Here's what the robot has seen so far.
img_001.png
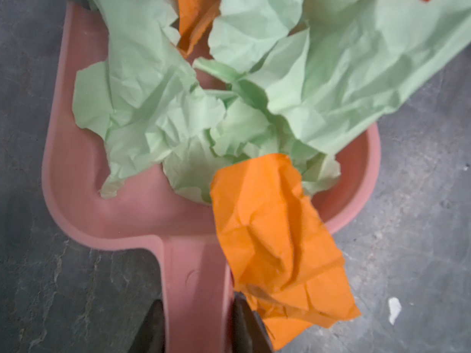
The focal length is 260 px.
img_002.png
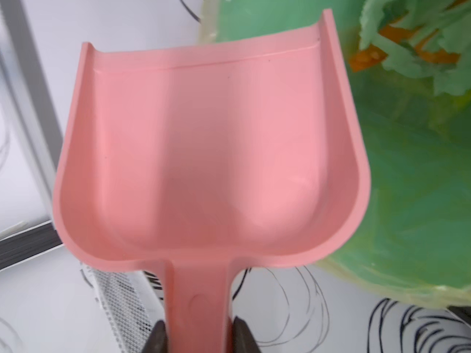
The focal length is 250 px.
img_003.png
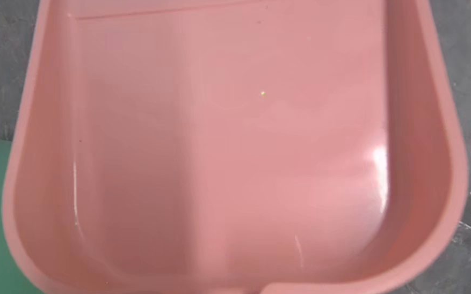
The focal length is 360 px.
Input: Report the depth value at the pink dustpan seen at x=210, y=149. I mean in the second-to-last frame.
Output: Around 13.9 centimeters
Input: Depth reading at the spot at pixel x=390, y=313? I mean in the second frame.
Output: Around 40.8 centimeters
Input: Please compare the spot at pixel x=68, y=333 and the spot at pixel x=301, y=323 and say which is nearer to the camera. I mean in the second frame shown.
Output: The spot at pixel x=68, y=333
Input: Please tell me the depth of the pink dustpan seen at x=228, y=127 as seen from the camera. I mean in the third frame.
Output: Around 12.6 centimeters
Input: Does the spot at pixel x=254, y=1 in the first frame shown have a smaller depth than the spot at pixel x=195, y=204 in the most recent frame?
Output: Yes
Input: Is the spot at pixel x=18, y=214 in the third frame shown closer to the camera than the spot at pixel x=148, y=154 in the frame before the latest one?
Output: Yes
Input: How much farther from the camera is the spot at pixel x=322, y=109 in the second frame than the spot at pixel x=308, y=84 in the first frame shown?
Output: 3.4 centimeters
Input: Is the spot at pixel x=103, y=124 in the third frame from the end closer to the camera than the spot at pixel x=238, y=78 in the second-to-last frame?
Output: Yes
